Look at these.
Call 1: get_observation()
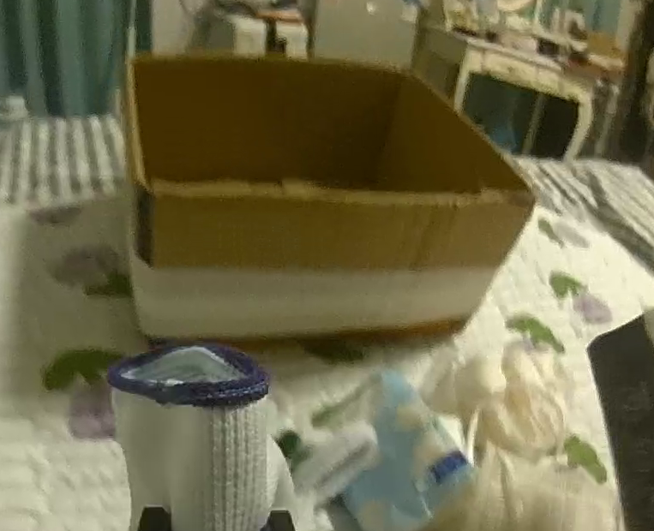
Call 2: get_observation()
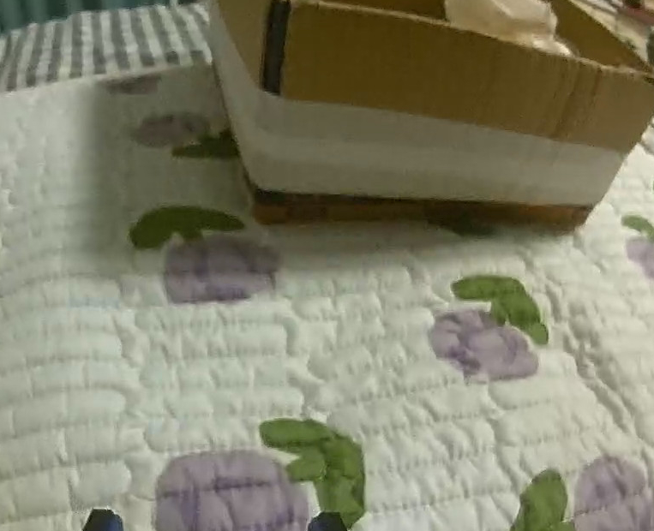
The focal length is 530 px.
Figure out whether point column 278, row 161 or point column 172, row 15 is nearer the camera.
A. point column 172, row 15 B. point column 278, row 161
B
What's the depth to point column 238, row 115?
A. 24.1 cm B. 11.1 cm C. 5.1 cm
A
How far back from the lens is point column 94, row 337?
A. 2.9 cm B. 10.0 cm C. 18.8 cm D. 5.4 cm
C
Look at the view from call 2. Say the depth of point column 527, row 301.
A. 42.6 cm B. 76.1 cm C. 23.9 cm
C
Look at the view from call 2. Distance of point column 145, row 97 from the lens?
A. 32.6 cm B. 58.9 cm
A
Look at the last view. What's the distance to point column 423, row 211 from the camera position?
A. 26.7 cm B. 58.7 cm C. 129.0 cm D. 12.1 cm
A
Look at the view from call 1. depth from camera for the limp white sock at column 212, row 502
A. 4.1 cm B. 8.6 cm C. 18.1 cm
B
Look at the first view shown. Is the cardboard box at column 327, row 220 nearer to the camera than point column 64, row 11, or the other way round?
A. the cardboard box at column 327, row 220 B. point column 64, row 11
A
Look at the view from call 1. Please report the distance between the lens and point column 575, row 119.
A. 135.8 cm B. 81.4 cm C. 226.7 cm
C
